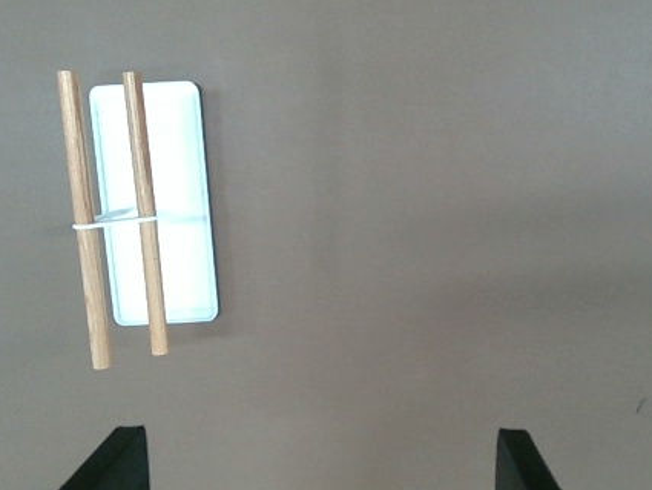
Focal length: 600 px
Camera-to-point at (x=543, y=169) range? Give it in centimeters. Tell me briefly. Roughly 59.4 cm from the viewpoint.
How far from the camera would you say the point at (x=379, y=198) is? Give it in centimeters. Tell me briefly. I'd estimate 60.3 cm.
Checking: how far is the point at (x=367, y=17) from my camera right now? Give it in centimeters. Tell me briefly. Depth: 58.0 cm.
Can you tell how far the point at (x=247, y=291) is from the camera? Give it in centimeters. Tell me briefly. Maybe 61.9 cm.
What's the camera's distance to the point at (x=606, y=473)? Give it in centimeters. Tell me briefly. That's 63.5 cm.
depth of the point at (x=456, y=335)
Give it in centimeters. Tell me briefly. That's 61.9 cm.
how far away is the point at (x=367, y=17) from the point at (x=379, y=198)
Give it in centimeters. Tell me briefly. That's roughly 17.8 cm.
